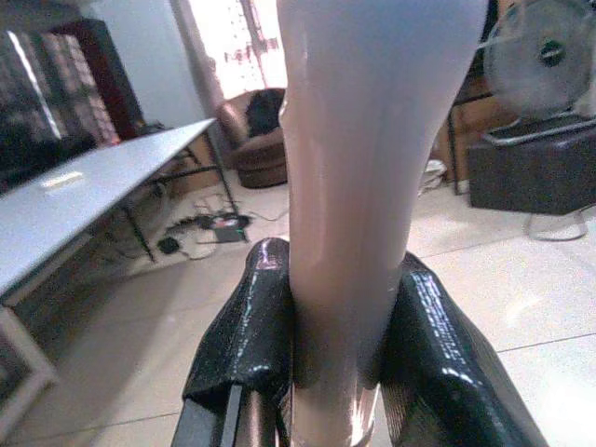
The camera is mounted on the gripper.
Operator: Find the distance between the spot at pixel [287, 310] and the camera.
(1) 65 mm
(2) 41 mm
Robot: (1) 65 mm
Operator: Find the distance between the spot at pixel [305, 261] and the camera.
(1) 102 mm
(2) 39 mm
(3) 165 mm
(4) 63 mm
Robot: (4) 63 mm
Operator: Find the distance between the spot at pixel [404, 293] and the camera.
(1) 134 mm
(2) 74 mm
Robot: (2) 74 mm
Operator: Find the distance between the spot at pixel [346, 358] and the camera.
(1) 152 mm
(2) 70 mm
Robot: (2) 70 mm
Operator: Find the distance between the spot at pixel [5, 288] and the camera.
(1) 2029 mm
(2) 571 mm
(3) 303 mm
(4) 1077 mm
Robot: (2) 571 mm
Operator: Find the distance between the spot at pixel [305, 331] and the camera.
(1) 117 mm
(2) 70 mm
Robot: (2) 70 mm
